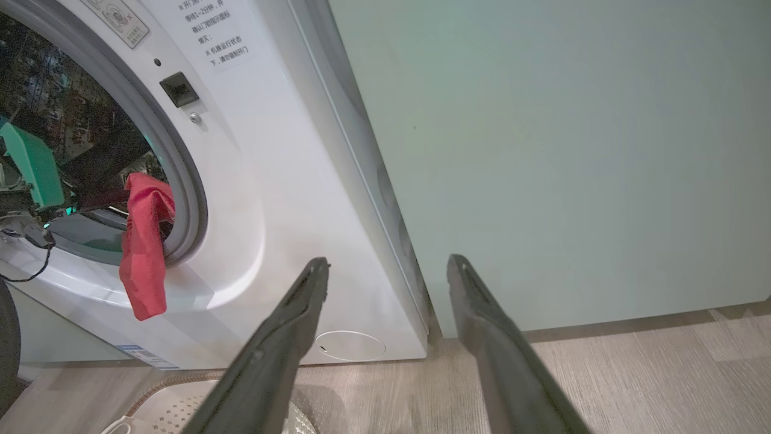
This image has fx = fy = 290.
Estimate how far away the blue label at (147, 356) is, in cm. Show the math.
Physical size: about 11.2 cm
Opposite edges: (122, 344), (172, 369)
Size in the image = sqrt((172 - 122)^2 + (369 - 344)^2) = 56 px
Distance from the camera = focal length * physical size / size in the image = 290 * 11.2 / 56 = 58.0 cm
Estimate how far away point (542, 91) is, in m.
0.197
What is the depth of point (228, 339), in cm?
48.1
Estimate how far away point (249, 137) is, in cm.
22.9
